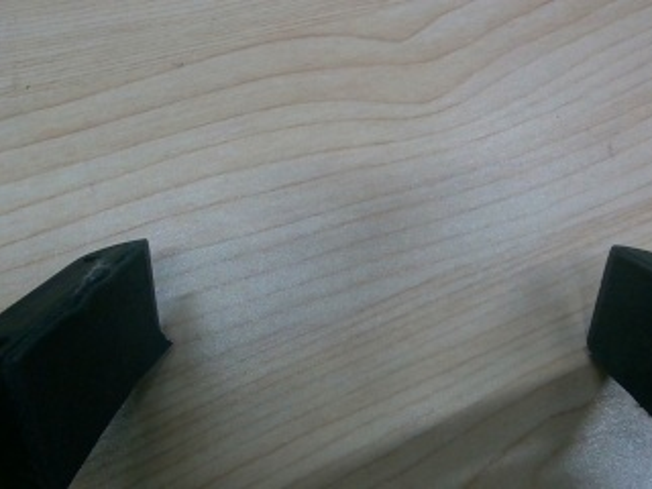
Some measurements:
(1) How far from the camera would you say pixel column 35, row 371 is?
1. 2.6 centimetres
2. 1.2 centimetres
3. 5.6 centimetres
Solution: 3
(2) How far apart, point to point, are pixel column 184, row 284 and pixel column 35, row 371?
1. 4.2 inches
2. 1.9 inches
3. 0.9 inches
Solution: 2
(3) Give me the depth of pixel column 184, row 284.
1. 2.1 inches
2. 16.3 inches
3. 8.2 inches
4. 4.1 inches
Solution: 4
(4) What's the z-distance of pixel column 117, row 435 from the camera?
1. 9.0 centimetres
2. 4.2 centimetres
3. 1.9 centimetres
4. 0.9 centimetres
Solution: 1
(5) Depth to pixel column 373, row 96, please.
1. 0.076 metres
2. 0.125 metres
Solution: 2
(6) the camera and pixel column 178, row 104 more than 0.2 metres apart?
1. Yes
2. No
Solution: 2
